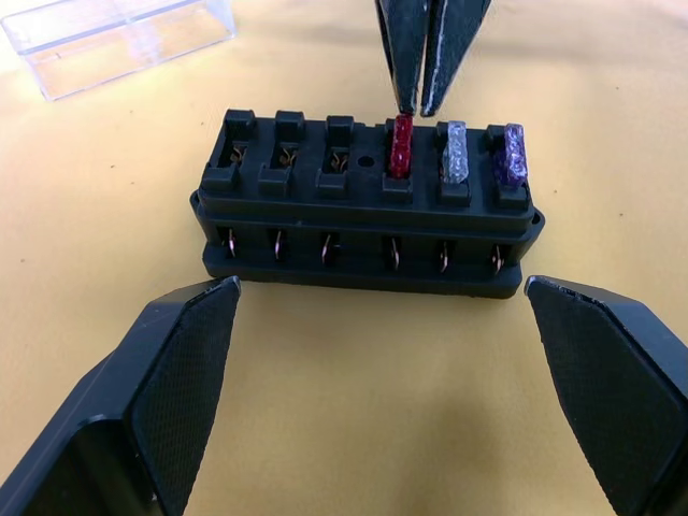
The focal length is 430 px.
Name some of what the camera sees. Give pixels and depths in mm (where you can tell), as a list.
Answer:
- grey fuse (455, 149): 114 mm
- purple fuse (512, 157): 111 mm
- clear cover (117, 38)
- red fuse (402, 145): 112 mm

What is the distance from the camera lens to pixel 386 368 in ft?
0.382

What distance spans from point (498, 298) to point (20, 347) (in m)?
0.142

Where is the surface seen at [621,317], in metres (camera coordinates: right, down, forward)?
(0.046, 0.011, 0.070)

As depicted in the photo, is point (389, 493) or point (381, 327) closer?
point (389, 493)

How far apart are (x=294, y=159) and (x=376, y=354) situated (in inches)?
2.42

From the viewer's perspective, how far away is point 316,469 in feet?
0.335

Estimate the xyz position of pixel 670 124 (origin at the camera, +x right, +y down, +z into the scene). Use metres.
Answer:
(0.131, -0.052, 0.169)

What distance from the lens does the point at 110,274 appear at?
0.136m

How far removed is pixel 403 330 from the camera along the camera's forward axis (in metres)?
0.124

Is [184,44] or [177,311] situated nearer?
[177,311]

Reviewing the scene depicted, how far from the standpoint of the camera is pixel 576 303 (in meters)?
0.080

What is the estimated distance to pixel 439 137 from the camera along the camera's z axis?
0.396 ft

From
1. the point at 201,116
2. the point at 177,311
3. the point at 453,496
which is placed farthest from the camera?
the point at 201,116

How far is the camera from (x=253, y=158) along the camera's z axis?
12.4cm

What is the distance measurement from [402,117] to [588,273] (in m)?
0.076

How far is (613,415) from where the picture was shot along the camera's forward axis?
7.0cm

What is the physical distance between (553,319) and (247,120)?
9.8cm
